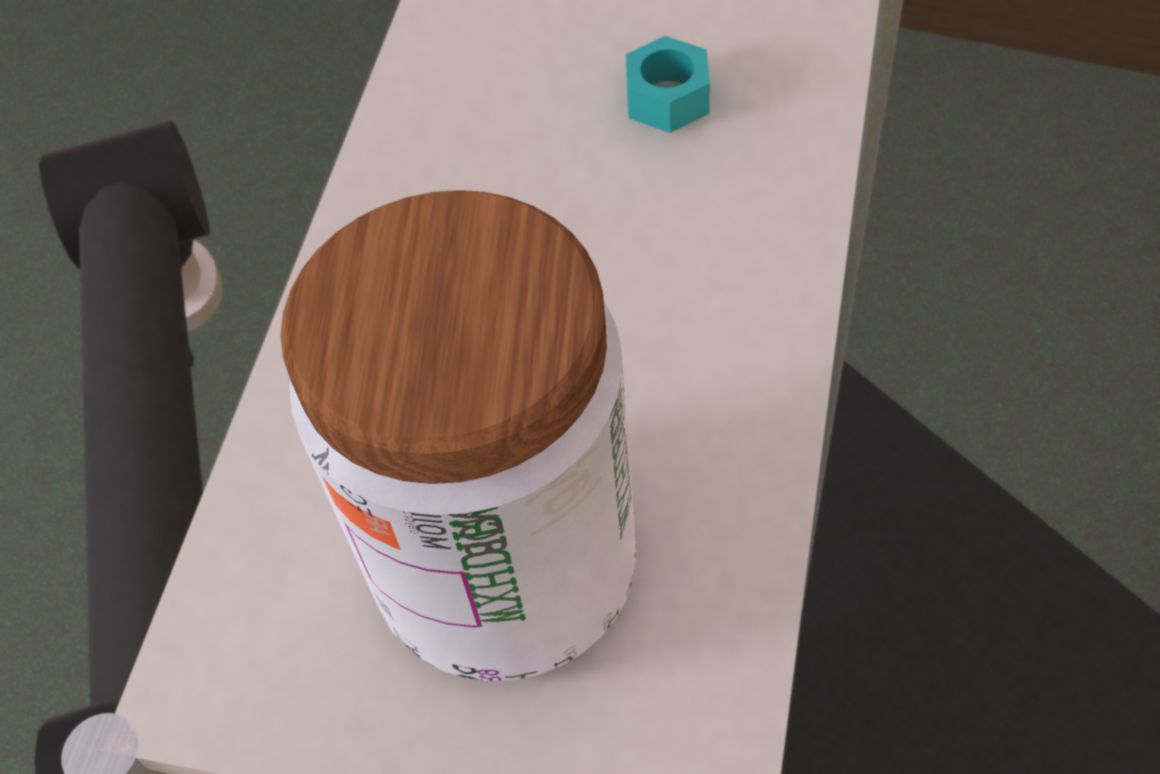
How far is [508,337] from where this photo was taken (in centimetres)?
25.3

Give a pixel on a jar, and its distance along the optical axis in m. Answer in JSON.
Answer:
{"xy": [468, 427], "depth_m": 0.242}

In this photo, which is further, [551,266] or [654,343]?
[654,343]

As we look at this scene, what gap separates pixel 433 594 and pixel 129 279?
0.534 meters

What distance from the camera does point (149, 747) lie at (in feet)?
1.082

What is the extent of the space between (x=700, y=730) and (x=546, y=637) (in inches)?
1.76

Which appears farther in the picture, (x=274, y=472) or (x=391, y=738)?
(x=274, y=472)

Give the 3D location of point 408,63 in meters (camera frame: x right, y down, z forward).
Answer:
(-0.057, -0.107, 0.454)

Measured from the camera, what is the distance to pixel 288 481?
1.207 feet

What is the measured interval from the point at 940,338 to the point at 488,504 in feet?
6.623

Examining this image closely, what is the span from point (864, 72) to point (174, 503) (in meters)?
0.400

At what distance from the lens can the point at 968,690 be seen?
1.017 m

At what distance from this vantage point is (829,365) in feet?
1.236

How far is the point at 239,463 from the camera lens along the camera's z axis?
37.2cm

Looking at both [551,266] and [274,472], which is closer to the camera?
[551,266]

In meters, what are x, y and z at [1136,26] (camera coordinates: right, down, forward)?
(0.978, -0.632, 2.395)

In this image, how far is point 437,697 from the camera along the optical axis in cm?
33.2

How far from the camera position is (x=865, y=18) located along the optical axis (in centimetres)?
45.1
